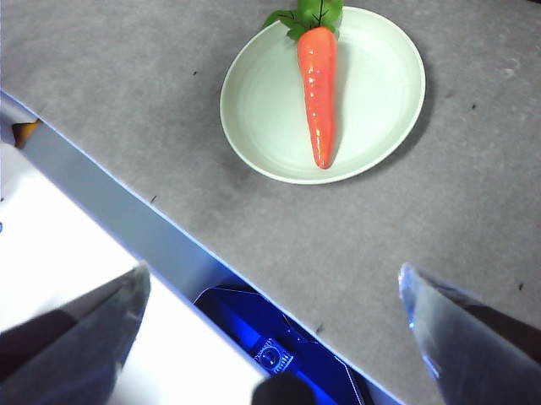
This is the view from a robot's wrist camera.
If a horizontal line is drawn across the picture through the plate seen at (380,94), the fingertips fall below it.
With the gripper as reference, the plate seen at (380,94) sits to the right.
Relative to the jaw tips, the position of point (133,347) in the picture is lower.
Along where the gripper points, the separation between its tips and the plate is 28 cm.
